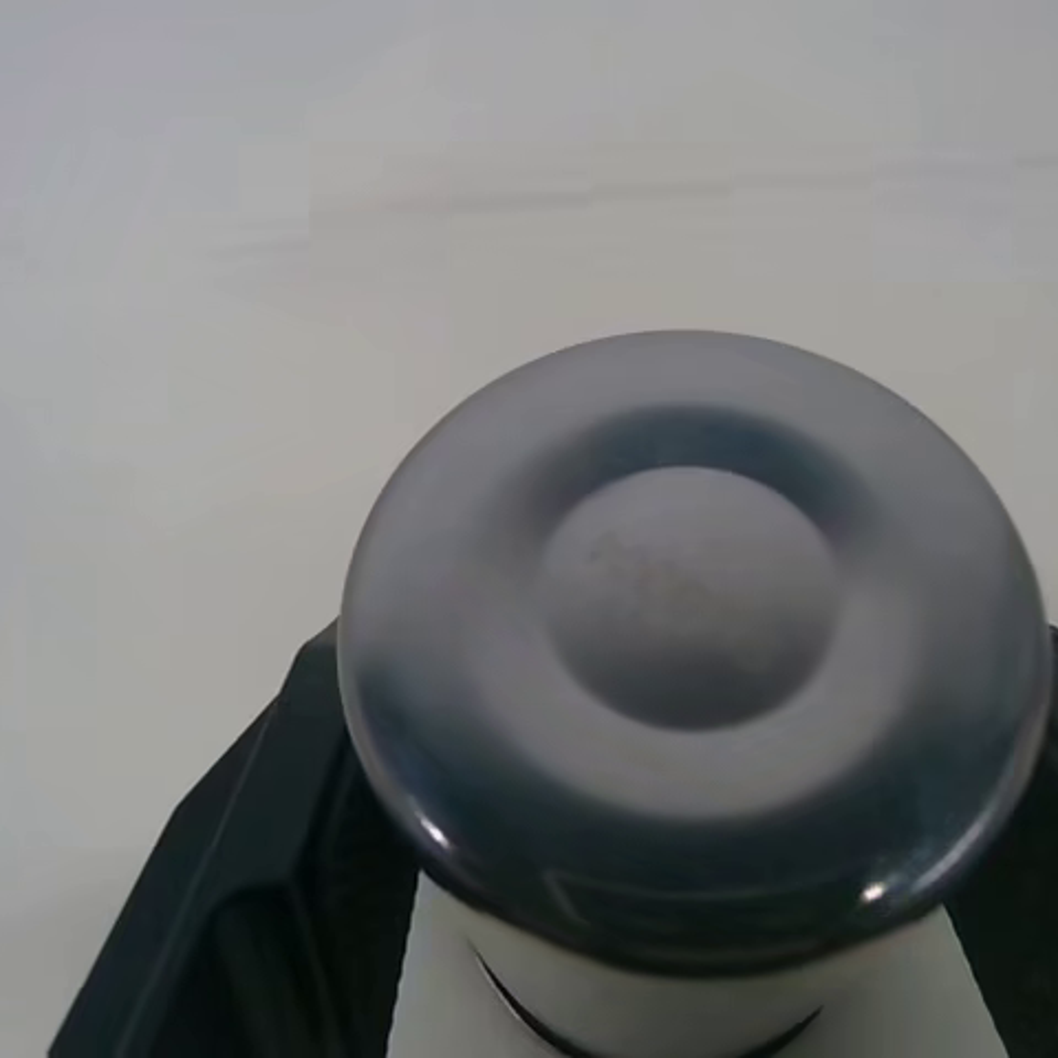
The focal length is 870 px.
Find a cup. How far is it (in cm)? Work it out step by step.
Position in the image: (695, 638)
Edges: (440, 885), (948, 438)
Apparent size = √((948 − 440)² + (885 − 438)²) = 677 px
True size ≈ 5.0 cm
Depth = focal length × true size ÷ apparent size = 870 × 5.0 ÷ 677 = 6.4 cm
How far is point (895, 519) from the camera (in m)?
0.06
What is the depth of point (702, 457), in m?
0.07
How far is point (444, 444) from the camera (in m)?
0.07
